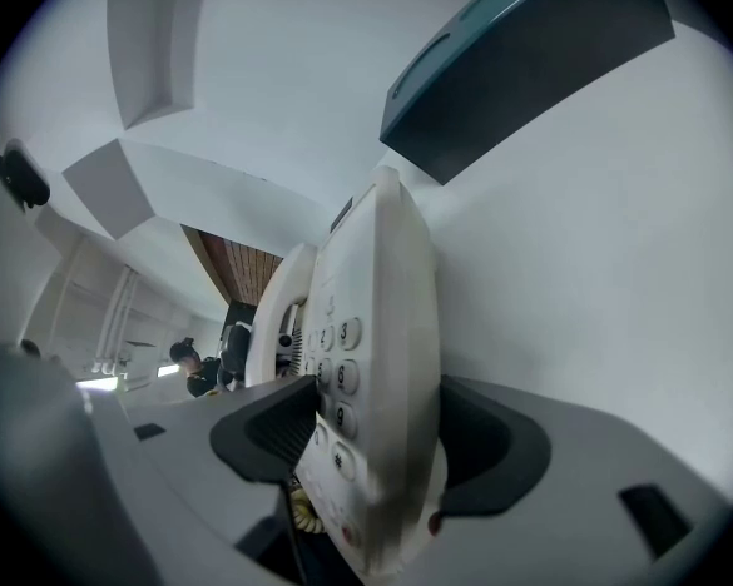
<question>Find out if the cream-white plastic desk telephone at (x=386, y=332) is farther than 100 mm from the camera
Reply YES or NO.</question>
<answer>NO</answer>
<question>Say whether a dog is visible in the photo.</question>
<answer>No, there is no dog.</answer>
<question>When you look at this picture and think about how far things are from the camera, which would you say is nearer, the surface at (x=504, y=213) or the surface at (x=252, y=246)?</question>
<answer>surface at (x=504, y=213)</answer>
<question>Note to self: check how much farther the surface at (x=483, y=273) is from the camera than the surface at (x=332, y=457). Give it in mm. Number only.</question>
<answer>24</answer>
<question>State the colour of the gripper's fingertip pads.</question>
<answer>The gripper's fingertip pads are black.</answer>
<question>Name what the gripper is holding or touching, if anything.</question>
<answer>A cream-white desk telephone</answer>
